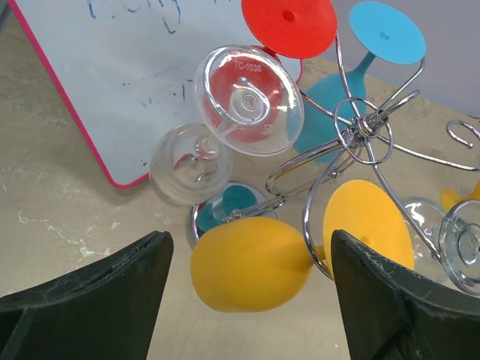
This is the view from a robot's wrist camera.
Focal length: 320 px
How far is the red disc @ x=292, y=25 displaced sideways from the gripper fingers? Right: 2.6 cm.
Tell me whether the jaws would still fall short of the red disc @ x=292, y=25 once pushed 30 cm along their axis. No.
